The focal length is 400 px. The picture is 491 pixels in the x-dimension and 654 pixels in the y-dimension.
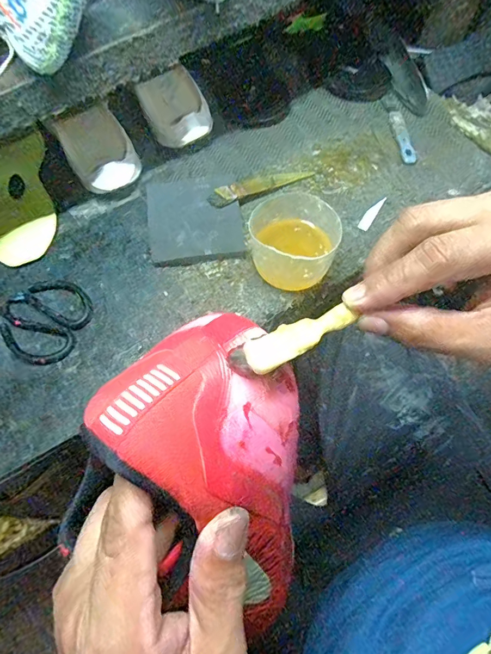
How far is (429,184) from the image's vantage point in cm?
52.5

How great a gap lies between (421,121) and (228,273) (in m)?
0.37

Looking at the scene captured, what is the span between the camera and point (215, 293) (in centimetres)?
48.2

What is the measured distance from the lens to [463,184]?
1.732ft

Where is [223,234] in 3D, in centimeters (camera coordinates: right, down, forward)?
(-2.7, -11.5, 49.7)

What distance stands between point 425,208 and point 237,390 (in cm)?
12.6

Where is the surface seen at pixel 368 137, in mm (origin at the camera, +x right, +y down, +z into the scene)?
(171, -264, 555)

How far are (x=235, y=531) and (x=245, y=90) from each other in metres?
0.61

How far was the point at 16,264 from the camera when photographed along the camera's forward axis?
1.684 feet

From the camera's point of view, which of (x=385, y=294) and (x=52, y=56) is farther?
(x=52, y=56)

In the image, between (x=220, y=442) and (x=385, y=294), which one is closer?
(x=220, y=442)

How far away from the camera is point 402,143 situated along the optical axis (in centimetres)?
54.6

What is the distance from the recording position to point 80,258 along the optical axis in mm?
517

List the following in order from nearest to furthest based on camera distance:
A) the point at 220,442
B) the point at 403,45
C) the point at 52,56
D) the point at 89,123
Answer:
1. the point at 220,442
2. the point at 52,56
3. the point at 89,123
4. the point at 403,45

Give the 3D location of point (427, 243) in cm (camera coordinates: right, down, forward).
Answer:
(8.2, -3.8, 17.9)

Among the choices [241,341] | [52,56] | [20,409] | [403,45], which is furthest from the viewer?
[403,45]

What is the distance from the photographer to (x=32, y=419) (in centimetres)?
44.3

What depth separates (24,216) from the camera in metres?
0.55

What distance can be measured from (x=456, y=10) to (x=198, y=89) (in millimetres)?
370

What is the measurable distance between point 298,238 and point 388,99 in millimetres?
305

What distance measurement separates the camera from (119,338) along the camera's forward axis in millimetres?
476

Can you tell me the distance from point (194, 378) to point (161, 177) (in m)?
0.46

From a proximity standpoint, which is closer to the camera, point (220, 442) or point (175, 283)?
point (220, 442)
